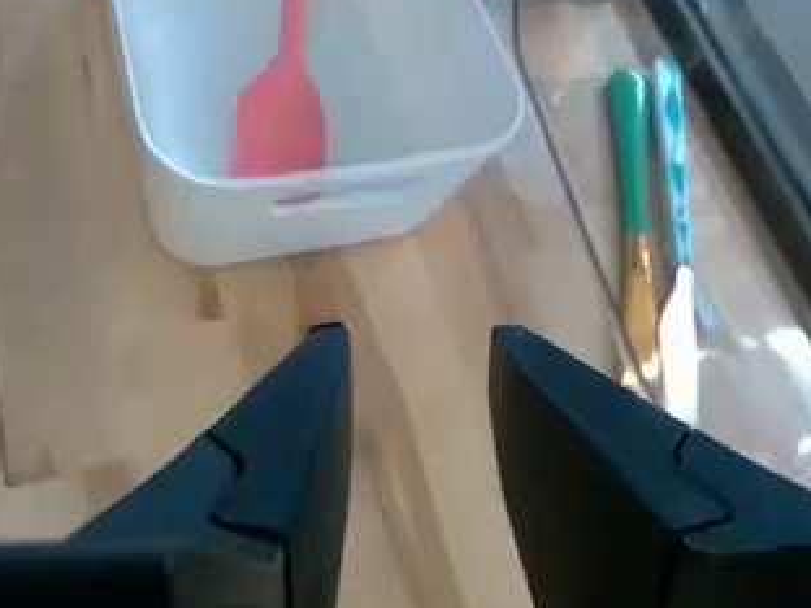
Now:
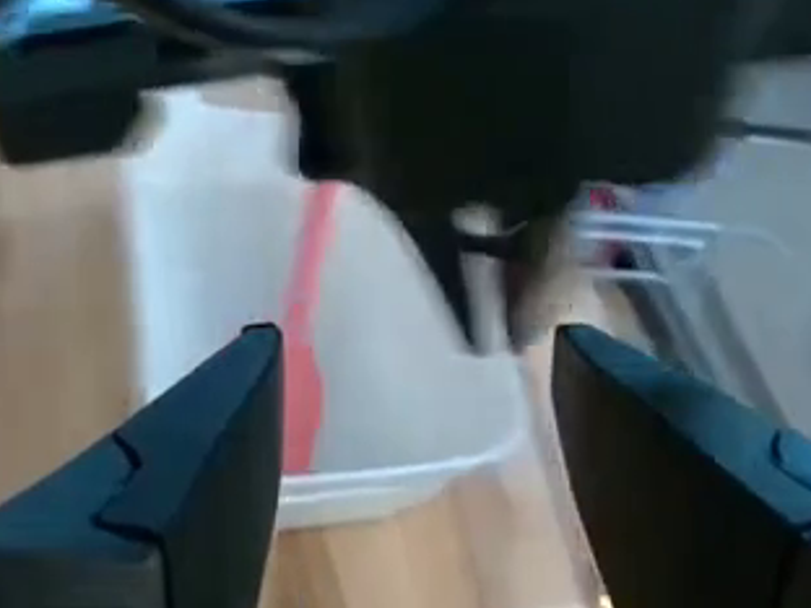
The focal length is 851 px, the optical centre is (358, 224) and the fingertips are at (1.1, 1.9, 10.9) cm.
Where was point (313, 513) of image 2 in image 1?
[329, 228]
